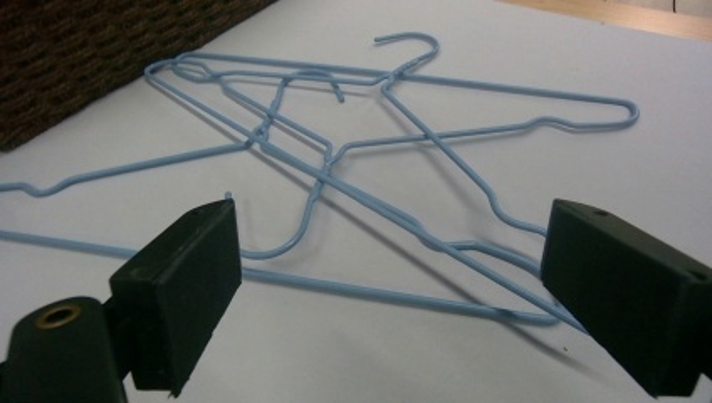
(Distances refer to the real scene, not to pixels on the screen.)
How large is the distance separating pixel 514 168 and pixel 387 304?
0.421ft

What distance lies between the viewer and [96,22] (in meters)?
0.292

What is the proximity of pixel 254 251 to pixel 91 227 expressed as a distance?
11.4 centimetres

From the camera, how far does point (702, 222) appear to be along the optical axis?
0.209 metres

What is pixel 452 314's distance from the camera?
7.31 inches

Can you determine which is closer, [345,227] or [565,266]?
[565,266]

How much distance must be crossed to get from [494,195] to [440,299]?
3.15 inches

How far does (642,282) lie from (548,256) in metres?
0.026

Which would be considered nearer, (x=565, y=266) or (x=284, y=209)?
(x=565, y=266)

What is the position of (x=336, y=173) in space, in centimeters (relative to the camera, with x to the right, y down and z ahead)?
(-1.3, -1.9, 25.0)

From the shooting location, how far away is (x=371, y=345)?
0.588 ft

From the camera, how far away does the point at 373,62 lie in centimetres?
32.9

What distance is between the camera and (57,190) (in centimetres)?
25.6

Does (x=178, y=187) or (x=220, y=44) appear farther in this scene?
(x=220, y=44)

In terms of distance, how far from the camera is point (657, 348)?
0.219 ft

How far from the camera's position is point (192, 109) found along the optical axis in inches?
11.96

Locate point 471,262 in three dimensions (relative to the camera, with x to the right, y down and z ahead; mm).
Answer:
(64, 34, 202)

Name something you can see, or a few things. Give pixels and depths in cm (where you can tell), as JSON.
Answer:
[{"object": "basket", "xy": [84, 51], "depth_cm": 29.4}, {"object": "hangers", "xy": [336, 160]}]
